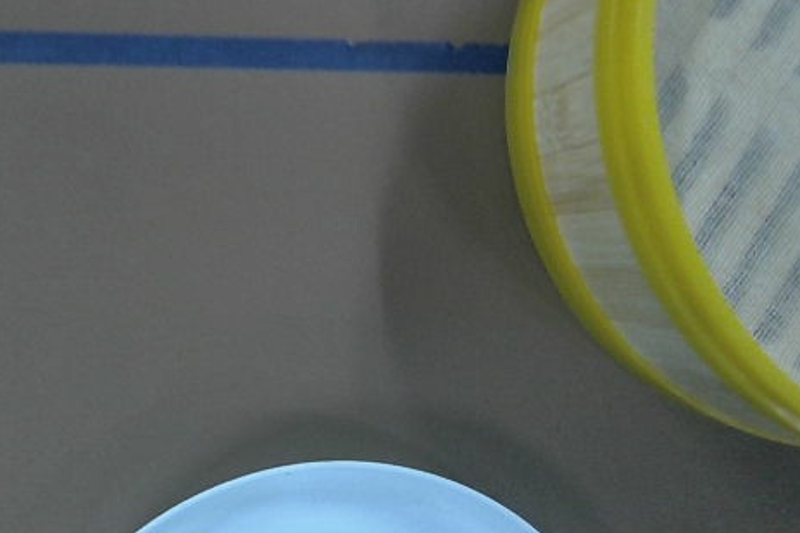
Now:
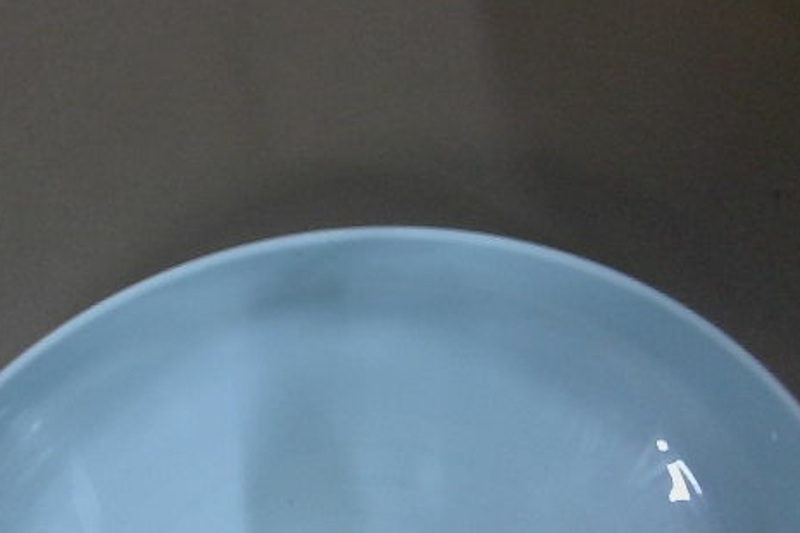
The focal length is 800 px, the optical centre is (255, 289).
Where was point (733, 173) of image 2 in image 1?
[533, 418]
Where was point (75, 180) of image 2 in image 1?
[154, 423]
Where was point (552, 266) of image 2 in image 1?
[428, 481]
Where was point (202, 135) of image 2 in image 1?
[230, 397]
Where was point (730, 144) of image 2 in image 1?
[530, 401]
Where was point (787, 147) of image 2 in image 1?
[562, 403]
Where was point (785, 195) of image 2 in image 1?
[563, 430]
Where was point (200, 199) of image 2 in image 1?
[228, 434]
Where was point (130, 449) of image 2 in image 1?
out of view
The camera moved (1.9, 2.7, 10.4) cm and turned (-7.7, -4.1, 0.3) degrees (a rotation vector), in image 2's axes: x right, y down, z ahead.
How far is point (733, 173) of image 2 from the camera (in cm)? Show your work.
Same point in image 1: (533, 418)
Lens distortion: small
Without the rotation = (533, 418) rotated by (7.7, 4.1, -0.3) degrees = (595, 310)
Parallax in x = 595 - 733 = -138 px
Pixels from centre = 595 - 255 = 340 px
Depth = (focal length × move right - pixels from centre × move ahead) / parallax = (800 × 1.9 - 340 × 10.4) / (-138) = (1520 - 3536) / (-138) = -2016 / (-138) = 14.6 cm
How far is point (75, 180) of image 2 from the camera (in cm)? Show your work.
Same point in image 1: (154, 423)
Lens distortion: small
Without the rotation = (154, 423) rotated by (7.7, 4.1, -0.3) degrees = (213, 314)
Parallax in x = 213 - 75 = 138 px
Pixels from centre = 213 - 255 = -42 px
Depth = (focal length × move right - pixels from centre × move ahead) / parallax = (800 × 1.9 - (-42) × 10.4) / 138 = (1520 - (-436.8)) / 138 = 1956.8 / 138 = 14.2 cm
